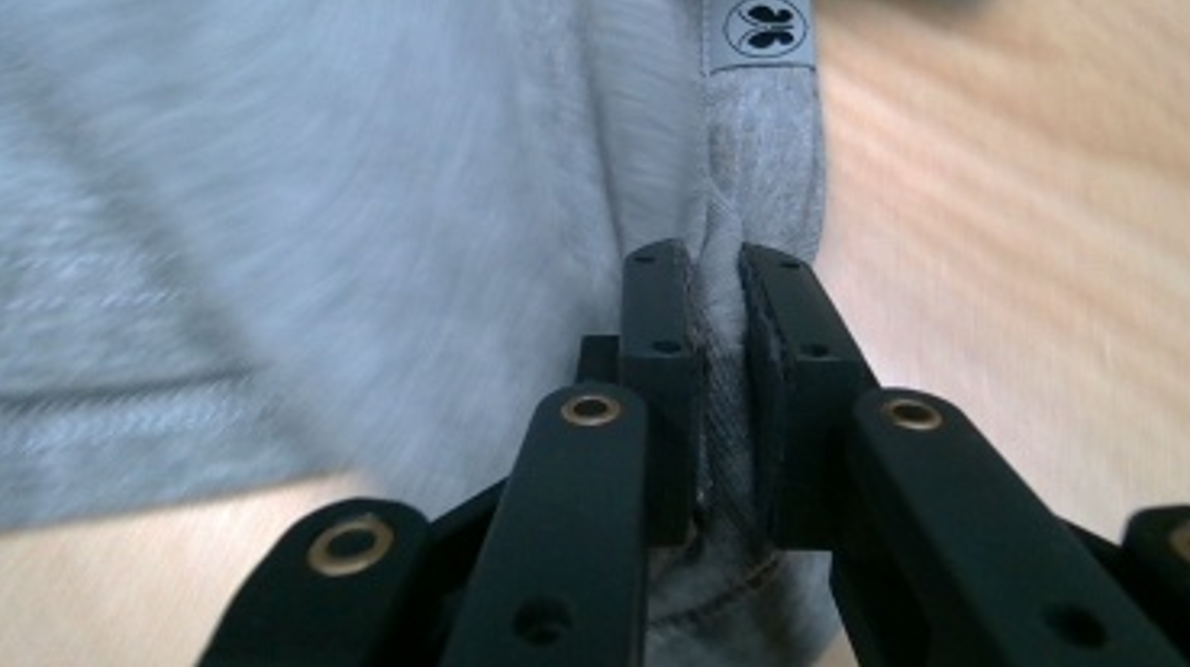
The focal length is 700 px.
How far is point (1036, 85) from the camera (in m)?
0.146
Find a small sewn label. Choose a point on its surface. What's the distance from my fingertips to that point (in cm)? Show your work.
Where the fingertips would meet: pixel (708, 320), depth ≈ 11.2 cm
Small sewn label: pixel (756, 20), depth ≈ 13.0 cm
Forward = object depth - fingertip depth = 13.0 - 11.2 = 1.8 cm
Right of the fingertips ≈ 1.0 cm
Down from the fingertips ≈ -5.5 cm
Distance = √(forward² + right² + down²) = √(1.8² + 1.0² + (-5.5)²) = 5.9 cm
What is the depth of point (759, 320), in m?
0.086
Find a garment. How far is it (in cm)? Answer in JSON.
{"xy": [349, 111], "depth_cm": 11.8}
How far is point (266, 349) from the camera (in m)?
0.096
